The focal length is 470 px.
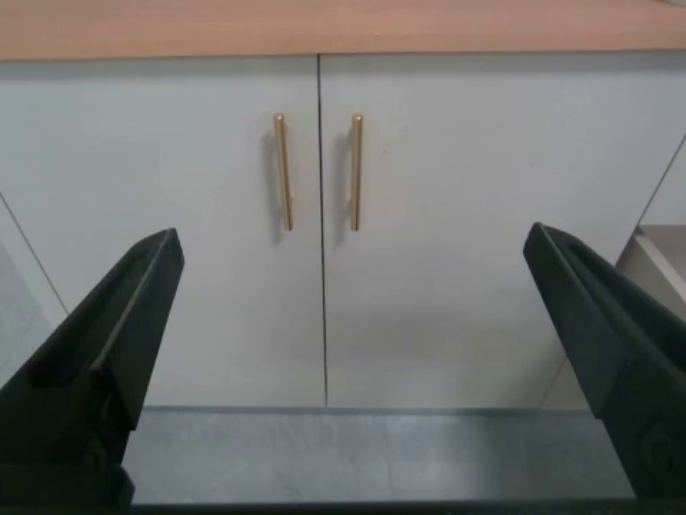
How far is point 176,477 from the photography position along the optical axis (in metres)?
0.860

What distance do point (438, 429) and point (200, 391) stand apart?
0.483 m

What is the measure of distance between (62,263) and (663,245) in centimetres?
81.4

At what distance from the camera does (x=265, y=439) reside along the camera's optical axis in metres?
0.915

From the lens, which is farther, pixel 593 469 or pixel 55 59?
pixel 593 469

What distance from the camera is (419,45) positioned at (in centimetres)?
42.5

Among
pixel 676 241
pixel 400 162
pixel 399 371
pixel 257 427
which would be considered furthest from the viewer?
pixel 257 427

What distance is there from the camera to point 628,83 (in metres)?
0.469

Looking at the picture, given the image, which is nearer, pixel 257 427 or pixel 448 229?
pixel 448 229

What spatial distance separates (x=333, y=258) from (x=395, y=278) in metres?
0.094

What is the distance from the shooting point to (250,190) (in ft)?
1.782

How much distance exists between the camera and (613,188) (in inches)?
21.99

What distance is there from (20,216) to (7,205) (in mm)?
20

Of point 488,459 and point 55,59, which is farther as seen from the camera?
point 488,459

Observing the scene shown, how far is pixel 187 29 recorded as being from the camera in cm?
41.6

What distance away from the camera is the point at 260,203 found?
557 millimetres

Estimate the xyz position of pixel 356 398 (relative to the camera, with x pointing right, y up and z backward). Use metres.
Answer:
(0.023, -0.262, -0.854)

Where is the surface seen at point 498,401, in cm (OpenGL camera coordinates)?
(28.9, -27.0, -87.3)

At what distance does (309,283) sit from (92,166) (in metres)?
0.311

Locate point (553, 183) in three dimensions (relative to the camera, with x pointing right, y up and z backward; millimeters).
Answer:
(246, 86, -551)

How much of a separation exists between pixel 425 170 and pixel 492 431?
0.655m

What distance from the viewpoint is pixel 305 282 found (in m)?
0.649

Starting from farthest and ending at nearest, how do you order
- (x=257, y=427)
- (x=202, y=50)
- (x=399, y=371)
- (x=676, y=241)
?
1. (x=257, y=427)
2. (x=399, y=371)
3. (x=676, y=241)
4. (x=202, y=50)
